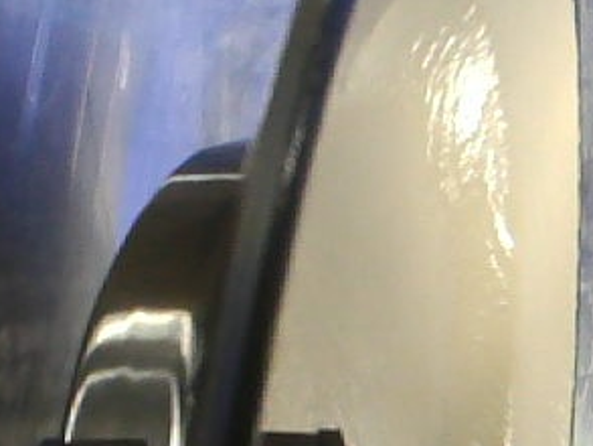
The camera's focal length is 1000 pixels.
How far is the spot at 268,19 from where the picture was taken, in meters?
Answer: approximately 0.309 meters
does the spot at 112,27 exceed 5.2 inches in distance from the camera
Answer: yes
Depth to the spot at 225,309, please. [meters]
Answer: approximately 0.090 meters
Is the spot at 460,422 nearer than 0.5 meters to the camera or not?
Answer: yes
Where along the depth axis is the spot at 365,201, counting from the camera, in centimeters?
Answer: approximately 18.0 centimeters
